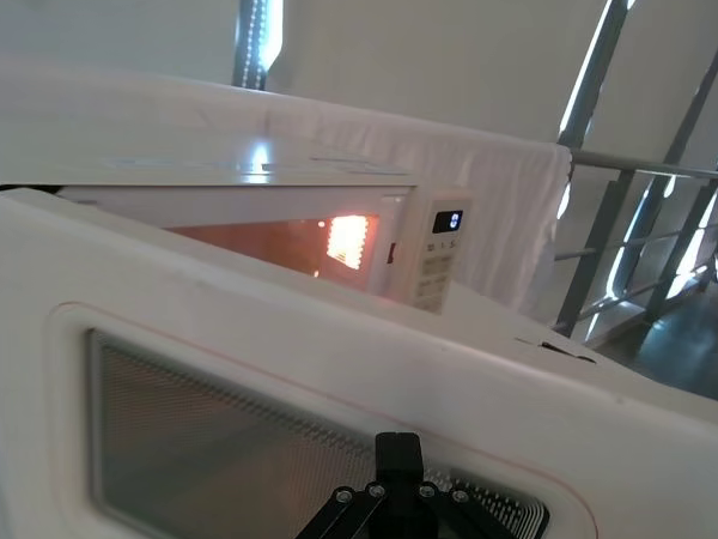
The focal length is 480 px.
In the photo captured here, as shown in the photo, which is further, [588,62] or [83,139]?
[588,62]

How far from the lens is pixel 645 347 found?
9.024 feet

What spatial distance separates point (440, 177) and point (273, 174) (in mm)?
658

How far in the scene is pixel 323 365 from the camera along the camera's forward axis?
0.627 ft

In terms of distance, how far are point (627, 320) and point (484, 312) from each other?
8.057ft

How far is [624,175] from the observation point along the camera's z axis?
176.5 centimetres

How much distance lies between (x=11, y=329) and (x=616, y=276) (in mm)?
3055

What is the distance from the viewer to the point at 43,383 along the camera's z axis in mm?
254

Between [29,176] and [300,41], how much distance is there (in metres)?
0.810

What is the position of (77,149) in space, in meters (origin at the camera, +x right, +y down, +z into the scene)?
(-0.203, -0.087, 0.346)

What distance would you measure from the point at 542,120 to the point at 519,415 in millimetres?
1756

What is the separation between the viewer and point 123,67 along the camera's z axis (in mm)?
758

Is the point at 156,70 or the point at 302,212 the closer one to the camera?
the point at 302,212

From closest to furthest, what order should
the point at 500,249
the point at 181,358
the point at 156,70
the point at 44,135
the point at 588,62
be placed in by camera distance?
the point at 181,358, the point at 44,135, the point at 156,70, the point at 500,249, the point at 588,62

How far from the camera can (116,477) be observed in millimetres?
264

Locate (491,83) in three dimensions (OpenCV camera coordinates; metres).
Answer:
(0.398, -0.561, 1.421)

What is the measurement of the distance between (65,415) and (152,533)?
3.31 inches

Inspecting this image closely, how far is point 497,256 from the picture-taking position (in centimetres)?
126.2

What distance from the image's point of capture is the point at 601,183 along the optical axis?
1811 millimetres

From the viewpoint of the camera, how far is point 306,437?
210 mm

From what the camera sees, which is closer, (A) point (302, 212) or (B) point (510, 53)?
(A) point (302, 212)

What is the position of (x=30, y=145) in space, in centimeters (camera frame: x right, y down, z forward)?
(-22.3, -8.4, 32.6)

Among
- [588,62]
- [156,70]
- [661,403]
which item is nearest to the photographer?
[661,403]
